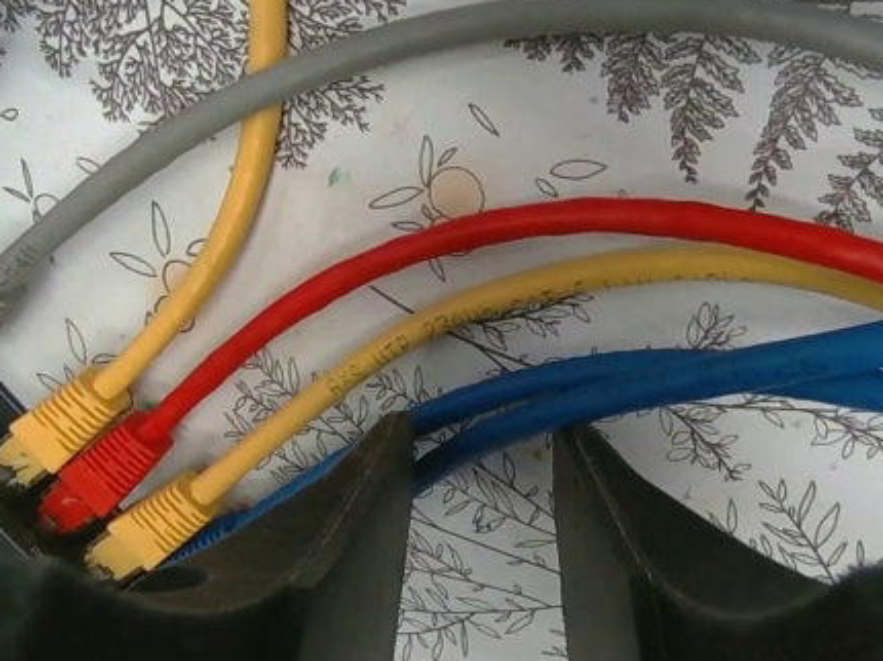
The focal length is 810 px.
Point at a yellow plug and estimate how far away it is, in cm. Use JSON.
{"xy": [62, 425], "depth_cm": 16.3}
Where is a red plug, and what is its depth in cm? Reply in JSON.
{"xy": [93, 483], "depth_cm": 16.8}
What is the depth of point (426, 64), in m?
0.135
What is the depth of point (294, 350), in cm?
16.3
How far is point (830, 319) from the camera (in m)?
0.136
